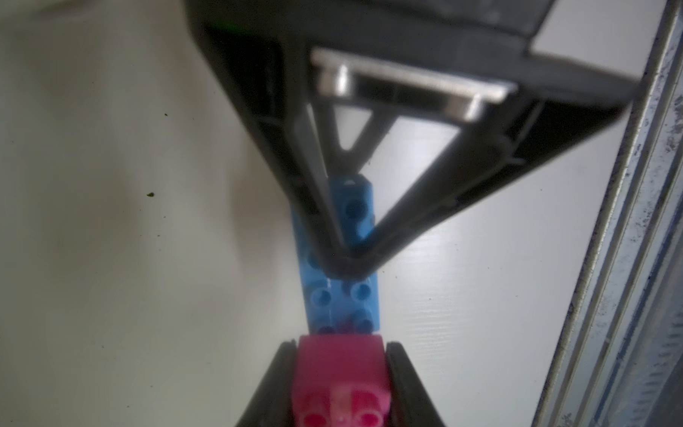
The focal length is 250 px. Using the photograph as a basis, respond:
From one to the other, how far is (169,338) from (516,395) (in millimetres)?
312

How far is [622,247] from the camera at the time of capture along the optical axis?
20.6 centimetres

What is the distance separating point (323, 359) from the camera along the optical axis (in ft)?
0.264

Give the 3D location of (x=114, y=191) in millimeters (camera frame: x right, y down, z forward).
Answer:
(-134, -12, 150)

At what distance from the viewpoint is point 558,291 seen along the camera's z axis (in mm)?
215

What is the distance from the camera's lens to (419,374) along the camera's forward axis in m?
0.223

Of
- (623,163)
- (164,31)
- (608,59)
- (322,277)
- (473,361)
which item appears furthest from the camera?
(473,361)

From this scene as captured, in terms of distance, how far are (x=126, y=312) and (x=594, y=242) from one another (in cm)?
35.4

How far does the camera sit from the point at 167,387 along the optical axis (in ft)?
0.645

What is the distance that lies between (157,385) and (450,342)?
236 mm

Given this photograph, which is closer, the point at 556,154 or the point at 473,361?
the point at 556,154

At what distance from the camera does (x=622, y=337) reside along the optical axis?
234mm

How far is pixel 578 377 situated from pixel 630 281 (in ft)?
0.325

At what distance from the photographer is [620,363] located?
0.795 feet

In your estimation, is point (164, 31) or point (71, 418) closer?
point (164, 31)

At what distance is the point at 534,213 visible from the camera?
188 millimetres

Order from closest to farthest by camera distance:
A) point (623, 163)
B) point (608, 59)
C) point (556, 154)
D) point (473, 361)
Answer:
1. point (556, 154)
2. point (608, 59)
3. point (623, 163)
4. point (473, 361)

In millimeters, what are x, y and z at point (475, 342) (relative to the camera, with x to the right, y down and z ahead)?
(116, 105, 219)

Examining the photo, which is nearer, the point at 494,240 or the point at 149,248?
the point at 149,248

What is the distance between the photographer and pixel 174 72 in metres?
0.136

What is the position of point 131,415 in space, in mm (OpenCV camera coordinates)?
(-167, 150, 201)

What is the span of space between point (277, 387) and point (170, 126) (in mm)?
141

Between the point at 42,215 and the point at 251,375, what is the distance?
168mm
